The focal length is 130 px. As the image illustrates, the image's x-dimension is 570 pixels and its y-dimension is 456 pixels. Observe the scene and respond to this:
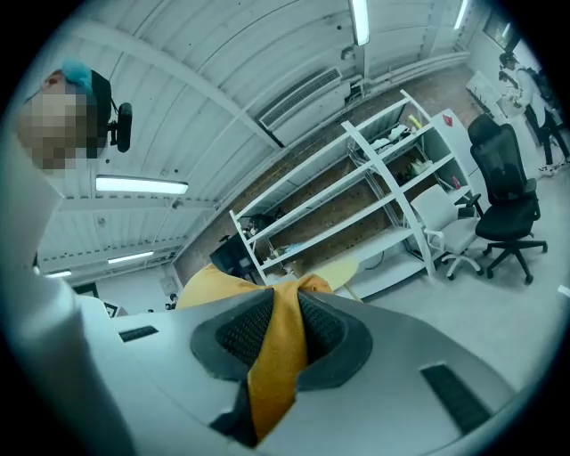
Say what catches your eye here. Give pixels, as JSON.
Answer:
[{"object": "pillow", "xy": [276, 375]}, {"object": "ceiling light strips", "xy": [141, 185]}]

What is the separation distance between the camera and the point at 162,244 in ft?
10.803

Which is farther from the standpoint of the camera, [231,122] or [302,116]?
[302,116]

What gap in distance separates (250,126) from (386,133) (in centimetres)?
205.7

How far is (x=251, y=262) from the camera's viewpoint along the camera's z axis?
7.584 feet

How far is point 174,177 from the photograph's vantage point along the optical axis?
69.99 inches

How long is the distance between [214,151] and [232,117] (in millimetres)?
638

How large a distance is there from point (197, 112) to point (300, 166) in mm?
1419

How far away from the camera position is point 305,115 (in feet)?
5.356

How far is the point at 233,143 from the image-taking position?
1.908m

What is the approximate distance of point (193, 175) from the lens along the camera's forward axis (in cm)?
202.2

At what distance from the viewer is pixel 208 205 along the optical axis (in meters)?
2.964

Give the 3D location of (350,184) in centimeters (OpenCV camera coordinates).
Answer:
(99.4, -63.4, 189.1)

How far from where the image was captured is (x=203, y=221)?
337.6 centimetres

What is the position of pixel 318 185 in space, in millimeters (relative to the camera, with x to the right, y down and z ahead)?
(543, -665, 2116)

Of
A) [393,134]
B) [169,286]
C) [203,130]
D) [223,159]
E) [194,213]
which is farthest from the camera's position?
[169,286]

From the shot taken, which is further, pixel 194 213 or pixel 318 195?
pixel 194 213

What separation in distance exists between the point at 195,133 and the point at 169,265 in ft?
17.877
